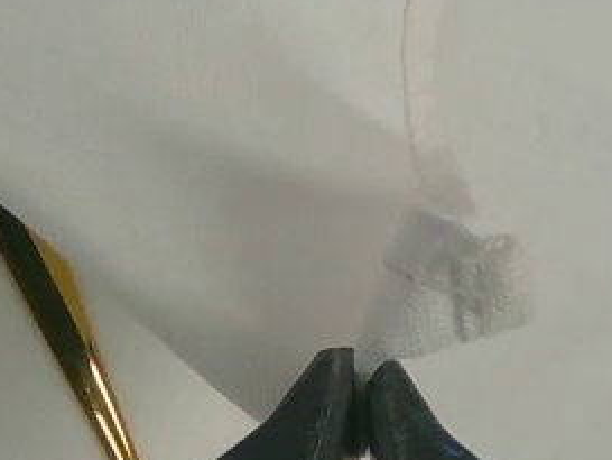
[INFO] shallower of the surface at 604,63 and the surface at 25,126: The surface at 25,126.
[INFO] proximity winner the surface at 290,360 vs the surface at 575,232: The surface at 290,360.
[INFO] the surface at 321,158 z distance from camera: 169 mm.
